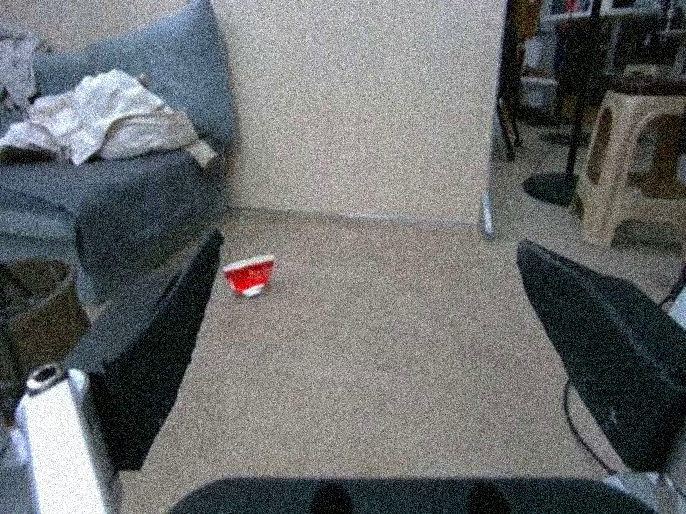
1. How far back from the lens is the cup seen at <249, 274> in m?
1.08 metres.
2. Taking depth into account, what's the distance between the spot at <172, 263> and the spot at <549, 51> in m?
4.11 metres.
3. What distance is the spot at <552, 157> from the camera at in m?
2.30 metres.
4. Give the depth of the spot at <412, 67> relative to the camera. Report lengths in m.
1.36 metres.
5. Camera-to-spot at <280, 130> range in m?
1.55 metres.
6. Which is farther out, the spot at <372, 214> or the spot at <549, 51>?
The spot at <549, 51>.
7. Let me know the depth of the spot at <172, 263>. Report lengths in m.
1.32 metres.
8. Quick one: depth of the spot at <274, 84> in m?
1.49 metres.
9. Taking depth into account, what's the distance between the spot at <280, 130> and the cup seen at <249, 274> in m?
0.66 metres.
